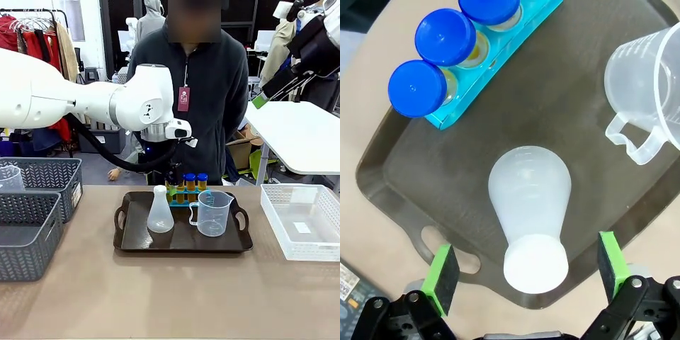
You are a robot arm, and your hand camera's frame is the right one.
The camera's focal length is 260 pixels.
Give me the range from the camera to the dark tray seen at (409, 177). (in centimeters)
Approx. 27.8 centimeters.
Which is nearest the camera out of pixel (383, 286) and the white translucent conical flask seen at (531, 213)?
The white translucent conical flask seen at (531, 213).
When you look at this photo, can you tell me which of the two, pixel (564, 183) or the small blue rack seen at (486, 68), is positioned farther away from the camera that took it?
Pixel (564, 183).
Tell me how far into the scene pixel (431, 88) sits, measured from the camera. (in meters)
Approx. 0.136 meters.
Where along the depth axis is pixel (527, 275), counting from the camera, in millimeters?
Approx. 140 millimeters.
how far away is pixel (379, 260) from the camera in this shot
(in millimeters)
Approx. 327 millimeters.
